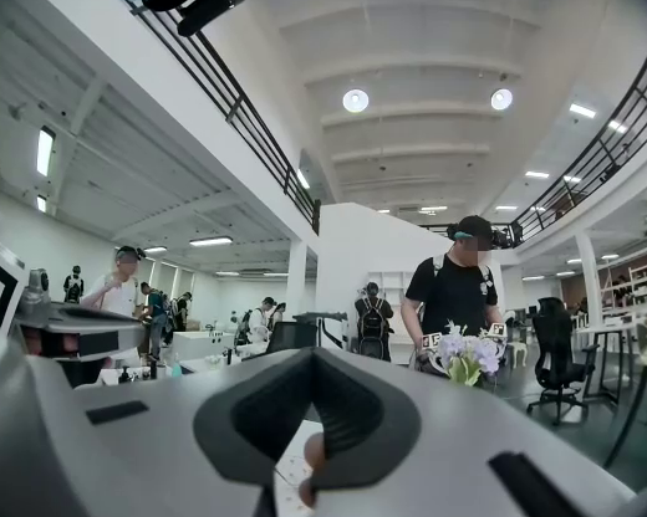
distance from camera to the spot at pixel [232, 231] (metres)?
3.890
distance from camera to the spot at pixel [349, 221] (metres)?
4.522
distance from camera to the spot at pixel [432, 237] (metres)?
3.886
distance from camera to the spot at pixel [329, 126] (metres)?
5.264
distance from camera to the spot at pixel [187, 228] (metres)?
3.653
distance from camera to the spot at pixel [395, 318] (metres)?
3.545
